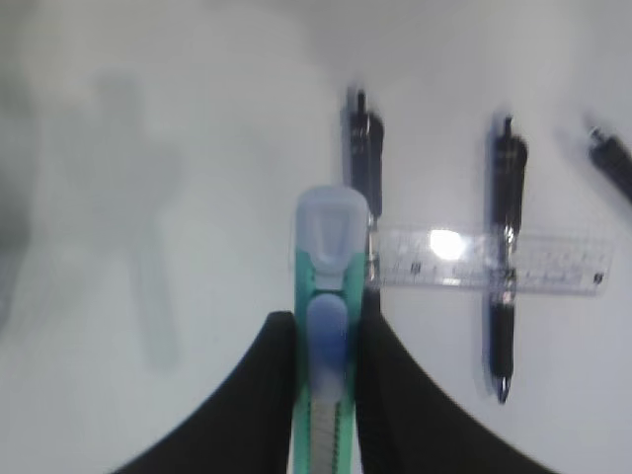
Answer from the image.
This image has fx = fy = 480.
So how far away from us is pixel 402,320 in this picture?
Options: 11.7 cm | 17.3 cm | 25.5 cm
25.5 cm
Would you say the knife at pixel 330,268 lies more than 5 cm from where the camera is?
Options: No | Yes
Yes
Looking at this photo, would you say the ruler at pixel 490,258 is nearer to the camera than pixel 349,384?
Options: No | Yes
No
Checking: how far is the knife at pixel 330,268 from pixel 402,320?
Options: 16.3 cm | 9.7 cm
16.3 cm
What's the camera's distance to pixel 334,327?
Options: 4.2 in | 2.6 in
4.2 in
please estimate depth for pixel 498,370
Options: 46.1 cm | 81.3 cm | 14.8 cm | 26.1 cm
26.1 cm
